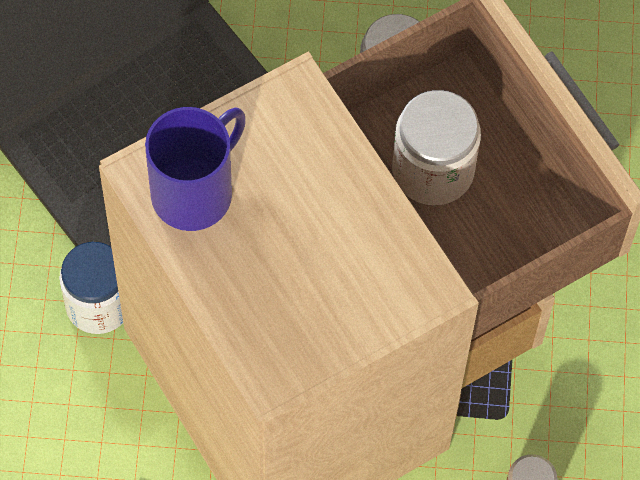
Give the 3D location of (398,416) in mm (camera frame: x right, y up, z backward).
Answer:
(82, -185, -2539)

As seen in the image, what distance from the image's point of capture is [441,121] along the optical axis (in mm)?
2476

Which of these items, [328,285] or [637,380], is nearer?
[328,285]

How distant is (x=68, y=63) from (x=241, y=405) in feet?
2.325

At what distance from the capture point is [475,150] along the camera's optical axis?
97.82 inches

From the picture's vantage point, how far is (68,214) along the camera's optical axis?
2862 mm

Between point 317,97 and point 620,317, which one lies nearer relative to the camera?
point 317,97

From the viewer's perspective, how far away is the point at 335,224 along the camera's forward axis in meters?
2.392

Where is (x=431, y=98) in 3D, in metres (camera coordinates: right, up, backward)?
(0.114, 0.145, -2.486)

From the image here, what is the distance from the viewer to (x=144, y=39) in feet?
9.690

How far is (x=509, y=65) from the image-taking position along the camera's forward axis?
2528 mm

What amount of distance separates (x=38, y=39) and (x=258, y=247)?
2.027ft

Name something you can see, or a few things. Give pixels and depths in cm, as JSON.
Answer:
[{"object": "jar", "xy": [91, 288], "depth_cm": 272.5}]

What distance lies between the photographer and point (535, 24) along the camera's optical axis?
9.805ft

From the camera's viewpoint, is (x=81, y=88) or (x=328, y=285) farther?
(x=81, y=88)

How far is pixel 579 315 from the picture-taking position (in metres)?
2.835

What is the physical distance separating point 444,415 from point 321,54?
1.803ft

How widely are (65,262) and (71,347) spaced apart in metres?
0.122
